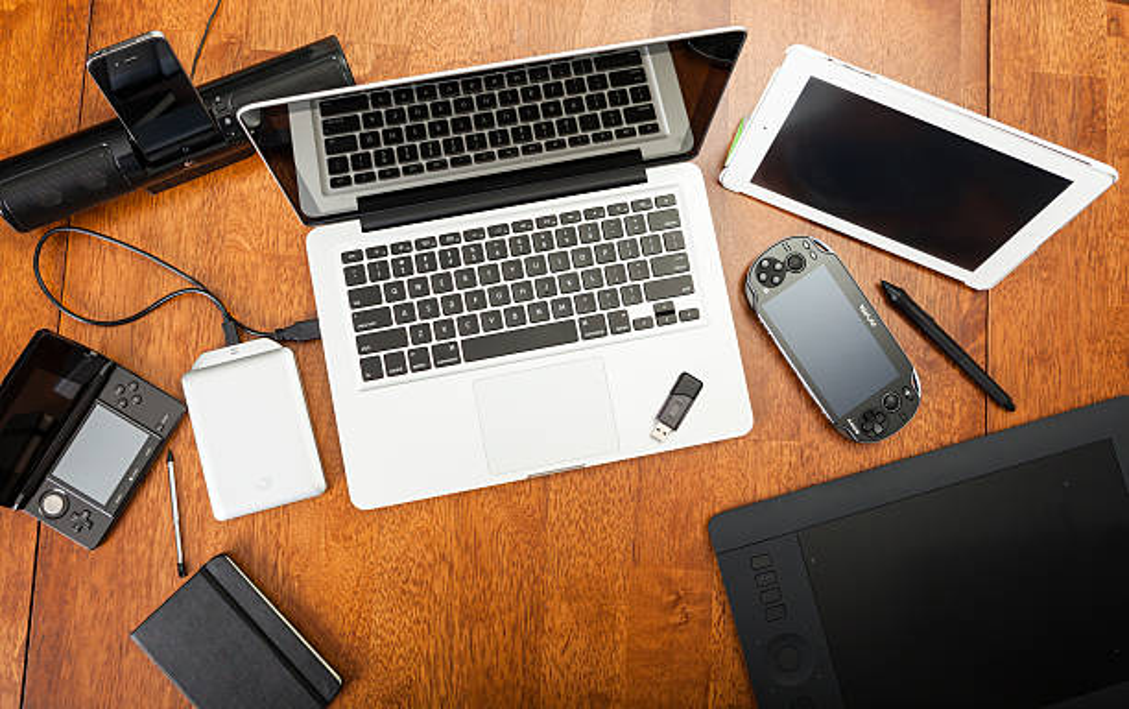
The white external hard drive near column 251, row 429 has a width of 9 centimetres.
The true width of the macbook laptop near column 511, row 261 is 35 centimetres.
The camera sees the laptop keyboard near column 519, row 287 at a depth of 72 centimetres.
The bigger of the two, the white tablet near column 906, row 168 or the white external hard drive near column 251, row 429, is the white tablet.
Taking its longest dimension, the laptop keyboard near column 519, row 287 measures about 26 centimetres.
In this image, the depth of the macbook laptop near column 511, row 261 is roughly 73 centimetres.
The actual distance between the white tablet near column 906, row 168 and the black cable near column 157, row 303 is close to 57 centimetres.
